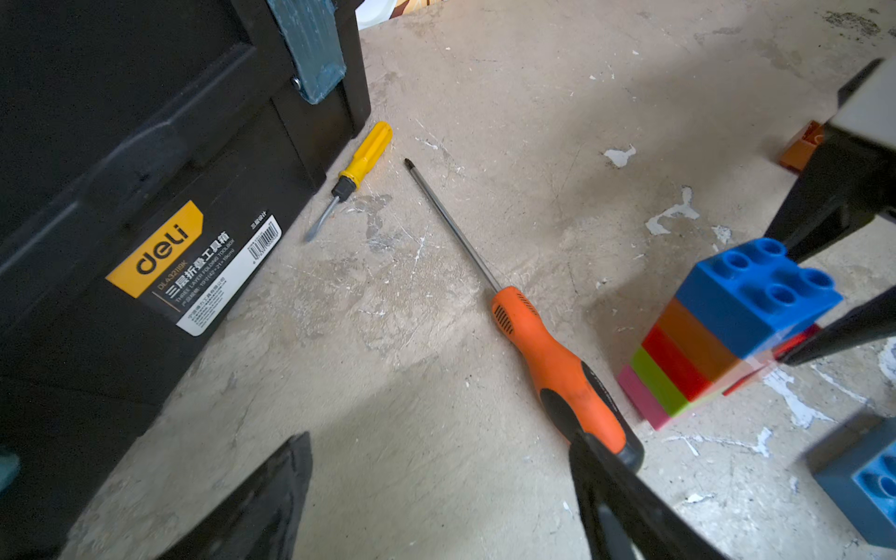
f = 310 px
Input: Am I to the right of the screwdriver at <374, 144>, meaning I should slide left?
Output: yes
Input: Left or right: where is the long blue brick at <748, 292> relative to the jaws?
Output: right
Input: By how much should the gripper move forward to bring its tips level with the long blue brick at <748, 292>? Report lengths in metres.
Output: 0.034 m
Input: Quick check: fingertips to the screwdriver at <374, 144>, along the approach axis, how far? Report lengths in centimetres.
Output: 22.9 cm
